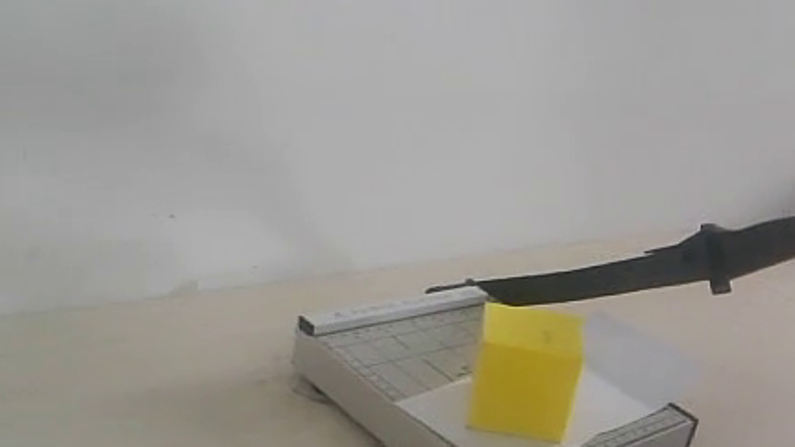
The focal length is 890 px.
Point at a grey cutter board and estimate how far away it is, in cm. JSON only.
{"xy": [376, 355], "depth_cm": 60.2}
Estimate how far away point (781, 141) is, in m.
1.193
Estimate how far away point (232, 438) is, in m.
0.551
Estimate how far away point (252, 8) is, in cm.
63.9
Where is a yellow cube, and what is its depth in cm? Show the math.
Pixel: (527, 364)
Edge pixels: (517, 435), (537, 309)
Apparent size = sqrt((537 - 517)**2 + (435 - 309)**2) = 128 px
Real size ~ 8.1 cm
Distance = focal length * real size / apparent size = 890 * 8.1 / 128 = 56.3 cm
